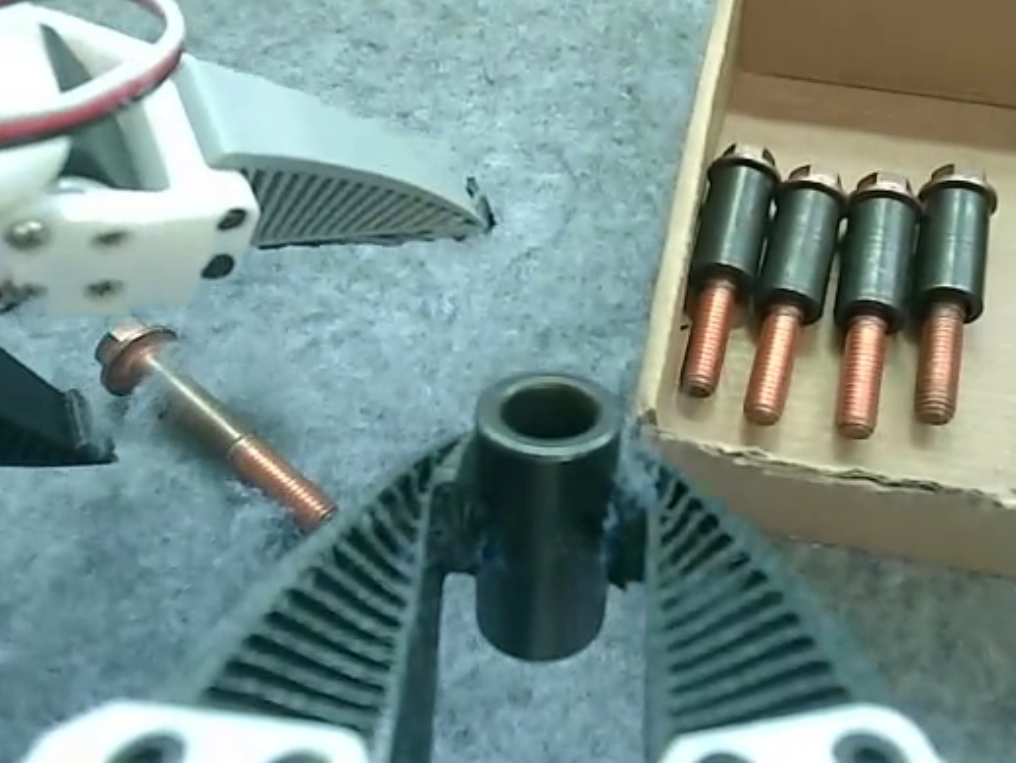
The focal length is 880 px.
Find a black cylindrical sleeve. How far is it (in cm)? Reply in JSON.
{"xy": [542, 508], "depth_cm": 11.2}
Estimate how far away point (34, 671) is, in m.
0.192
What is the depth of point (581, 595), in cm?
12.2
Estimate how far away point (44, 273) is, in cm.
12.4
